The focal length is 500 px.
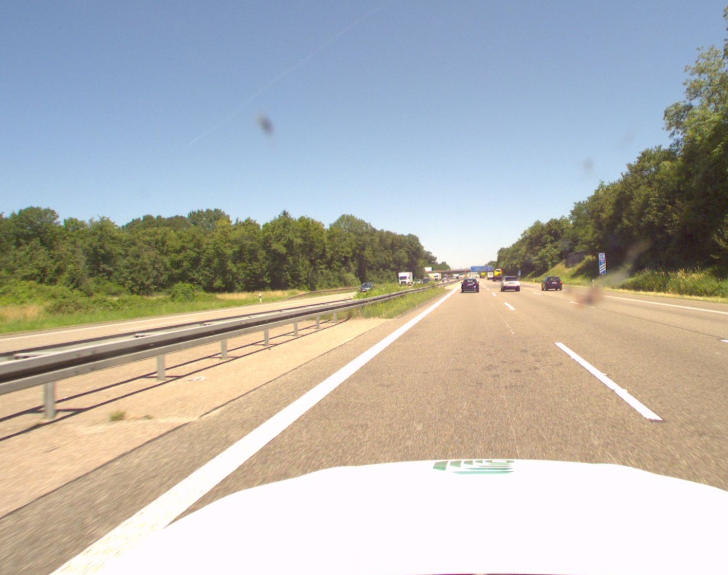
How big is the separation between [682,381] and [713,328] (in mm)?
7301

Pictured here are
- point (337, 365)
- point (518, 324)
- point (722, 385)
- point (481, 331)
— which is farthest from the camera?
point (518, 324)

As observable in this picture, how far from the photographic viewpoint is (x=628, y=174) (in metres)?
54.1

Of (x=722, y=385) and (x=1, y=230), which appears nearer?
(x=722, y=385)

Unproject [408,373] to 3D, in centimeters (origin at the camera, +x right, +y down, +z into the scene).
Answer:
(79, 134, 792)

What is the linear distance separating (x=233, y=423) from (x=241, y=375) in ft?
9.42

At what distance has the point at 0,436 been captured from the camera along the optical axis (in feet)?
19.7

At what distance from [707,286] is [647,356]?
24997 millimetres

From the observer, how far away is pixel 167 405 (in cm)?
681

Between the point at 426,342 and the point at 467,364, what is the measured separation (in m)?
2.93

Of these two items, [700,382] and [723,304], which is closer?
[700,382]

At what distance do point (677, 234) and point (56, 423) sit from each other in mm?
42202

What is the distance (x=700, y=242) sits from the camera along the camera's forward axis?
36445 millimetres

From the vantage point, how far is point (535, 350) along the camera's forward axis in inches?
377

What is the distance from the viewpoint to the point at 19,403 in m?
7.70

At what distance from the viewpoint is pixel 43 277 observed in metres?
84.0

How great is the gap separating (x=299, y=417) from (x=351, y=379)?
1.98 metres

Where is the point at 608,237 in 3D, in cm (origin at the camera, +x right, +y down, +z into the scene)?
(3337, -669, 6226)

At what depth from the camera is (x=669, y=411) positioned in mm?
4888

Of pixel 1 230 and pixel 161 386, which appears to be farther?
pixel 1 230

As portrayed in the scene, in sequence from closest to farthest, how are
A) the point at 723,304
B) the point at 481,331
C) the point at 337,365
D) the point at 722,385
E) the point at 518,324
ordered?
the point at 722,385
the point at 337,365
the point at 481,331
the point at 518,324
the point at 723,304

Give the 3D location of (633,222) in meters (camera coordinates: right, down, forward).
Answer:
(29.25, -6.93, 48.80)

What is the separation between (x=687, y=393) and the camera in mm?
5546
